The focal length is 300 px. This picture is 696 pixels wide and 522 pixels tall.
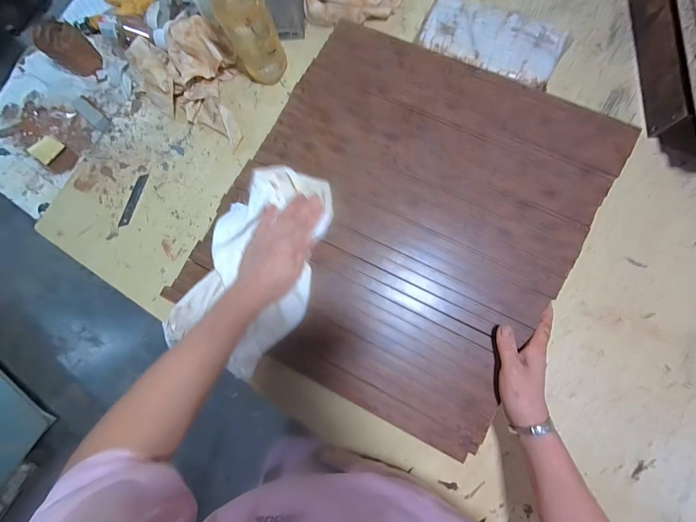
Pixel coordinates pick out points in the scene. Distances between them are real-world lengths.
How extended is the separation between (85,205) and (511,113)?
71.6cm

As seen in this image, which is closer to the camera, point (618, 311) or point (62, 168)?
point (618, 311)

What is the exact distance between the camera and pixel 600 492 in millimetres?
401

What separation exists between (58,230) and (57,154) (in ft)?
0.48

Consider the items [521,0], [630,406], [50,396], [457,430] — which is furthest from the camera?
[50,396]

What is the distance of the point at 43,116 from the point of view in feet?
1.87

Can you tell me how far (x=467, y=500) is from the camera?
0.42 m

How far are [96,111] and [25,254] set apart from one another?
1.58 metres

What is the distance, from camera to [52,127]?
558 mm

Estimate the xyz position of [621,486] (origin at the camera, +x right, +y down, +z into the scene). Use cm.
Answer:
(37.5, 31.0, 40.5)

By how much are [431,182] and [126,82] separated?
60.2cm

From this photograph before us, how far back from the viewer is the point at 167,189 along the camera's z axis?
519 mm

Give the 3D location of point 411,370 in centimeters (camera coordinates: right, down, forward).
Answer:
(8.5, 14.6, 39.2)

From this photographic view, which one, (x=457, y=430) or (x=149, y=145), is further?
(x=149, y=145)

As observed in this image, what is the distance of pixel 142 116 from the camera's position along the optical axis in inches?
21.25

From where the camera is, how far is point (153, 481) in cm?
27.1

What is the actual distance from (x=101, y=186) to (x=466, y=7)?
67.6cm

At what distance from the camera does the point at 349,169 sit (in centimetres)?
43.3

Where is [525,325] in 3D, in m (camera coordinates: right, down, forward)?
(0.229, 0.083, 0.381)

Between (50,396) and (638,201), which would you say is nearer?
(638,201)

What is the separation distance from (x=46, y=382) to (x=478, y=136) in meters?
2.15

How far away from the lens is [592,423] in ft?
1.36

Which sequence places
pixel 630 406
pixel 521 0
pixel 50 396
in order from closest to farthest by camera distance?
pixel 630 406, pixel 521 0, pixel 50 396
